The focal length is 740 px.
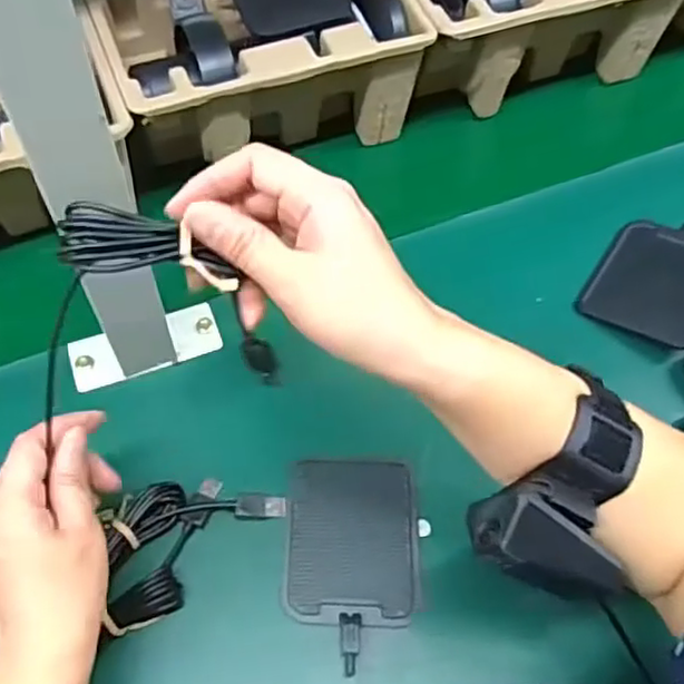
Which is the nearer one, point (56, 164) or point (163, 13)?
point (56, 164)

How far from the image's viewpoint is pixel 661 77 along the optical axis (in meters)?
0.704

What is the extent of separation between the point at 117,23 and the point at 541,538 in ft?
1.533

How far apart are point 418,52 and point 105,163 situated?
30.8 cm

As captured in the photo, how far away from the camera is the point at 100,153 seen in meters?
0.313

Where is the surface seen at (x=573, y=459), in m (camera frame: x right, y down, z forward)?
(0.100, 0.051, 0.327)

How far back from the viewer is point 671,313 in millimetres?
515

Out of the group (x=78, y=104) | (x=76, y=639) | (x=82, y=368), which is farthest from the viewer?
(x=82, y=368)

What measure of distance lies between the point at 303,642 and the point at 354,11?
0.438 m

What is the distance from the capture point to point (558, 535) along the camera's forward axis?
32.0cm

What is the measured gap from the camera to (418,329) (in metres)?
0.303

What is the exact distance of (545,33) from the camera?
0.612 metres

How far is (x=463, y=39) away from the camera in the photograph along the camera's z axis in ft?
1.775

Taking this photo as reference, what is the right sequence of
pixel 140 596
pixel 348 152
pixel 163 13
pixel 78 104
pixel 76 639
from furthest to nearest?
pixel 348 152 → pixel 163 13 → pixel 140 596 → pixel 76 639 → pixel 78 104

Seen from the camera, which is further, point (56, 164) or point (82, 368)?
point (82, 368)

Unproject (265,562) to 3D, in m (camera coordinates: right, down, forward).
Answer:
(-0.045, 0.128, 0.430)

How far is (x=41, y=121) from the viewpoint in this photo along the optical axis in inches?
11.43

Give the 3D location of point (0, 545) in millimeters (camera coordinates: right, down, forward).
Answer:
(-157, 93, 333)

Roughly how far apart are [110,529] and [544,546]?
242mm

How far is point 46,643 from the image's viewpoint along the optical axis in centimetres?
32.5

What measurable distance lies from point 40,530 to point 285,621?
15.3 cm

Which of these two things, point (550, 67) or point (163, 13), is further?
point (550, 67)

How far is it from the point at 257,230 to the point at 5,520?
177 mm
